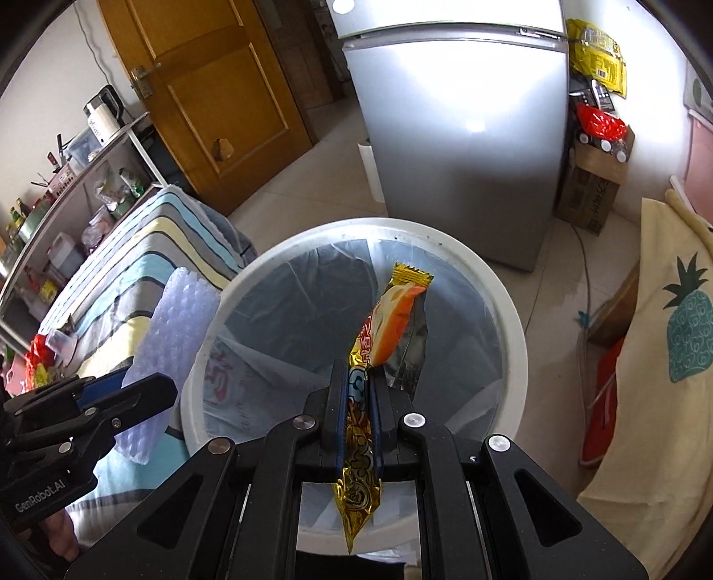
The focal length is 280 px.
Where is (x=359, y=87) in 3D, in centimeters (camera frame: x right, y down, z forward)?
(1.1, -49.5, 50.0)

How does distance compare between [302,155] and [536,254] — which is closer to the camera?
[536,254]

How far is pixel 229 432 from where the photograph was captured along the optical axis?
0.594 feet

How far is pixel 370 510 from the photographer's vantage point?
0.082 meters

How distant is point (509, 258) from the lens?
0.647 meters

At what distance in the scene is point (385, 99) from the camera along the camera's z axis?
0.492m

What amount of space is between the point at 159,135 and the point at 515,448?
1.460m

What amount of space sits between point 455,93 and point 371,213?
24.19 inches

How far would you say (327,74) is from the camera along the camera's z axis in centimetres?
210.1

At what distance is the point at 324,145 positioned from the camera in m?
1.538

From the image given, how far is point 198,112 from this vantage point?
0.911 meters

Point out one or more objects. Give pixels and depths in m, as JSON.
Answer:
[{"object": "gold snack wrapper", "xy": [363, 451], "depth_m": 0.095}]

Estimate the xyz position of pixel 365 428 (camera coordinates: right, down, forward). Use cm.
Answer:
(0.4, 5.0, 10.0)

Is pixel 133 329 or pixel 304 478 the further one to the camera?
pixel 133 329

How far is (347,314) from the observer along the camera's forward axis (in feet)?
1.006

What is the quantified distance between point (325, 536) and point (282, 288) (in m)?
0.209

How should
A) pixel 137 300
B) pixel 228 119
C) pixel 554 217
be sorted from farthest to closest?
pixel 228 119
pixel 554 217
pixel 137 300

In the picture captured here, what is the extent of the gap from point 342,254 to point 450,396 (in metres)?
0.165
